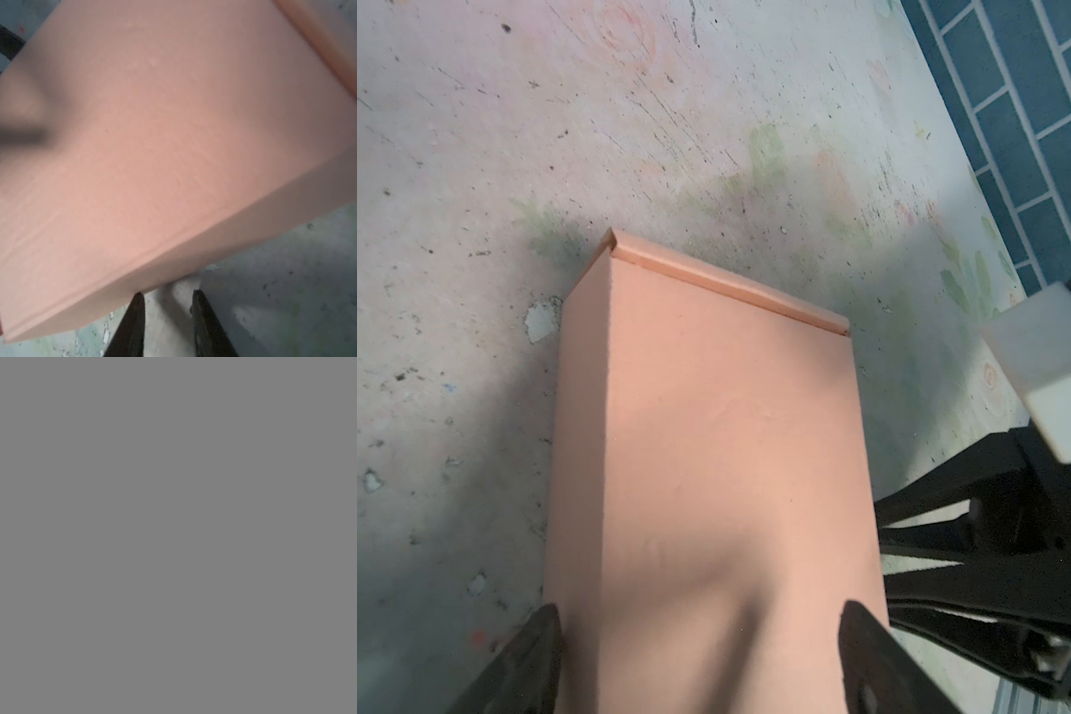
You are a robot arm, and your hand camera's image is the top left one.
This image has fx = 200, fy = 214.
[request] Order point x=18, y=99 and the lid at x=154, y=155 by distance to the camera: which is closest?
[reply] The lid at x=154, y=155 is closer to the camera.
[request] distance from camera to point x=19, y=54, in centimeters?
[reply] Its depth is about 9cm.
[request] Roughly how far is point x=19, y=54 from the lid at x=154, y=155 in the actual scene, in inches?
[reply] Looks like 3in.
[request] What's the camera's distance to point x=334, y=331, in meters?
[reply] The depth is 0.08m.
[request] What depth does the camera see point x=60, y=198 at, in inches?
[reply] I'd estimate 3in.
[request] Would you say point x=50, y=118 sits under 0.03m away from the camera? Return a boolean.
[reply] False
